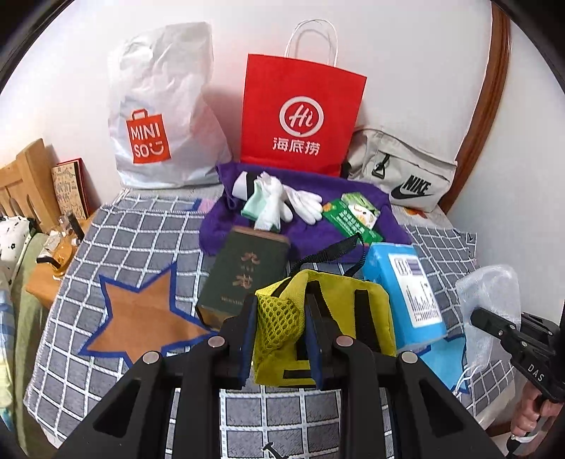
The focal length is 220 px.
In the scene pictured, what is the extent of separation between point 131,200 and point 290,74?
0.384m

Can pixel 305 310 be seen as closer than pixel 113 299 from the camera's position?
Yes

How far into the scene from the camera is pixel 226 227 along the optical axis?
0.999 ft

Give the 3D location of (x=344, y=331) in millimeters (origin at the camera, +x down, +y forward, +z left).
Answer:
(57, 130, -43)

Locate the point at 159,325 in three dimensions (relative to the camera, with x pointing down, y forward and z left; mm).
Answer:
(98, 222, 146)

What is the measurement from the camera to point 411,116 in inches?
17.75

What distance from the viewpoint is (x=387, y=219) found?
15.87 inches

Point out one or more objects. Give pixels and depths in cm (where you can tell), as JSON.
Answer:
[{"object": "red paper bag", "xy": [300, 112], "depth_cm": 35.7}, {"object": "yellow pouch", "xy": [328, 317]}, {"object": "green packet", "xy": [350, 218], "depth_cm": 38.9}, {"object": "white Miniso bag", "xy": [162, 117], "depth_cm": 26.3}, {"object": "purple towel", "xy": [317, 226], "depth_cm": 38.1}, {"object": "dark green box", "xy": [244, 279], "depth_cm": 22.0}]

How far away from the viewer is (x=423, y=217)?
0.494 meters

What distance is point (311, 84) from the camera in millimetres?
313

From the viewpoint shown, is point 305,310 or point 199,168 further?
point 199,168

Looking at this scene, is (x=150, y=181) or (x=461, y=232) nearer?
(x=150, y=181)

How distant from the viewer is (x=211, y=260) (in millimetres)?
300

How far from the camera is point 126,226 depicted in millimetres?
311

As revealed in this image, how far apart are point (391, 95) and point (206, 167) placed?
0.502 meters

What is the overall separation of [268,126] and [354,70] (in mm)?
277

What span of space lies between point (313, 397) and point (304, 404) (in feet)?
0.042

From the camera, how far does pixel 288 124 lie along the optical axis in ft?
1.232
